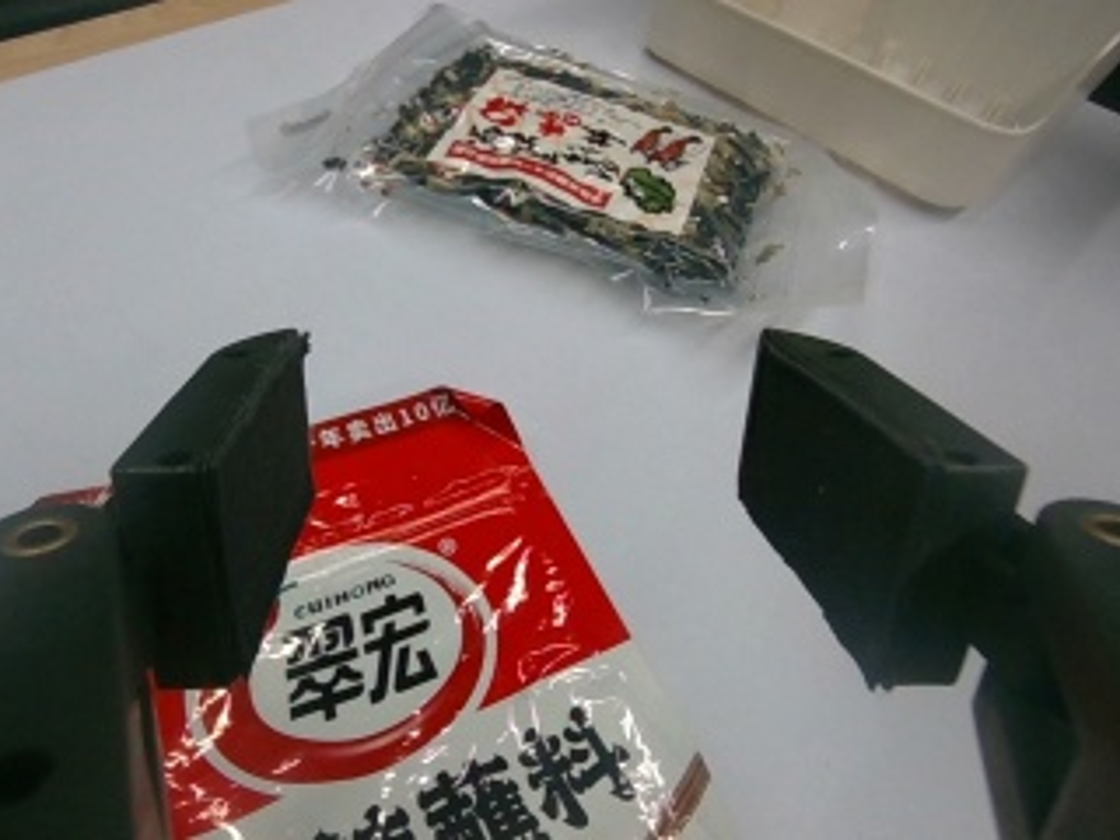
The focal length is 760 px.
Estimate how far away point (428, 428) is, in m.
0.254
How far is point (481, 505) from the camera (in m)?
0.245
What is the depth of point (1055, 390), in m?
0.324
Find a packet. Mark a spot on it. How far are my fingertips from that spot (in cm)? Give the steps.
Where the fingertips would meet: at (512, 387), depth ≈ 10.8 cm
Packet: at (481, 131), depth ≈ 36.0 cm
Ahead = object depth − fingertip depth = 36.0 − 10.8 = 25.2 cm
Right of the fingertips ≈ -0.4 cm
Down from the fingertips ≈ -13.3 cm
Straight-line distance = √(ahead² + right² + down²) = √(25.2² + (-0.4)² + (-13.3)²) = 28.5 cm
